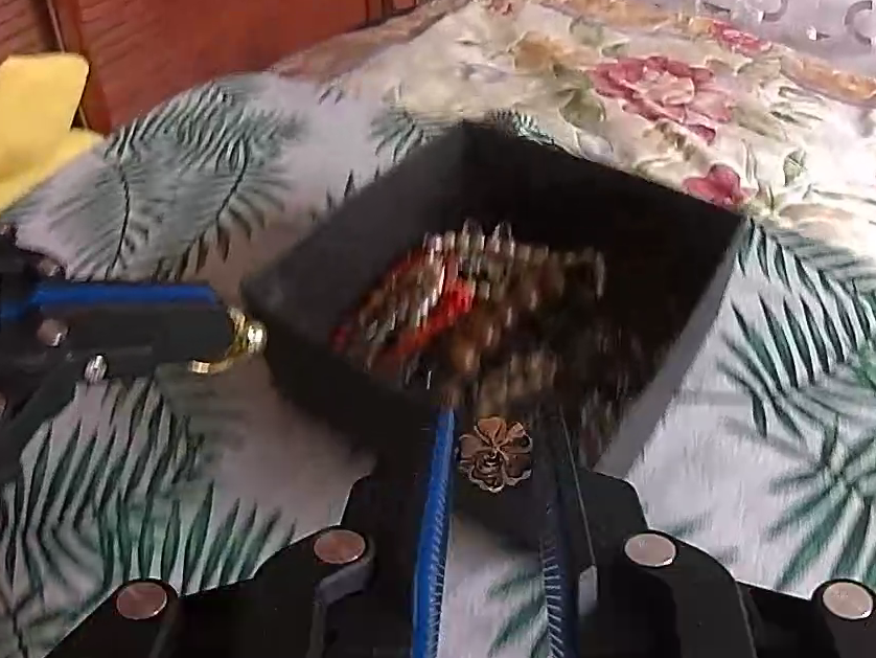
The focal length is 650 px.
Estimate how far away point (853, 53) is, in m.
1.675
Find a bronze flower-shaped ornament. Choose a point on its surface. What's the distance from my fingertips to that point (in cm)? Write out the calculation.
Where the fingertips would meet: pixel (499, 442), depth ≈ 12.9 cm
Bronze flower-shaped ornament: pixel (494, 452), depth ≈ 12.2 cm
Ahead = object depth − fingertip depth = 12.2 − 12.9 = -0.7 cm
Right of the fingertips ≈ -0.1 cm
Down from the fingertips ≈ 0.0 cm
Distance = √(ahead² + right² + down²) = √((-0.7)² + (-0.1)² + 0.0²) = 0.7 cm
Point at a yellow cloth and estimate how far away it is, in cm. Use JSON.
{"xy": [12, 131], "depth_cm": 50.0}
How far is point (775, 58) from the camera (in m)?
1.151
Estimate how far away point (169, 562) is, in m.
0.176
